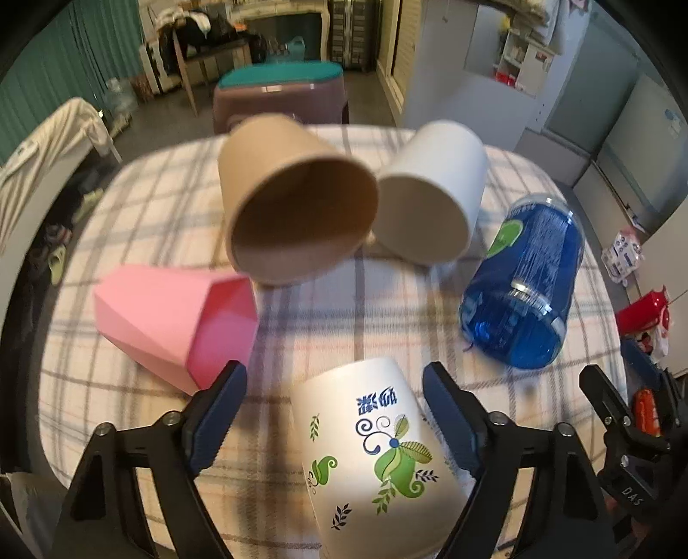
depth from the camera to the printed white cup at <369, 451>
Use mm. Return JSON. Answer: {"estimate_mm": 78}
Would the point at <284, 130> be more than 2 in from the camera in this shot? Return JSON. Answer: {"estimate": true}
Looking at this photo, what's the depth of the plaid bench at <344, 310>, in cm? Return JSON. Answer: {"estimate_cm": 16.2}
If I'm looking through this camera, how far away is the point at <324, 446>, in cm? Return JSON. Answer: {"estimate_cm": 8.5}
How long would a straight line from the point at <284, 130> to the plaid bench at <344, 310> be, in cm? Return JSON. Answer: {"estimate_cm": 11.3}
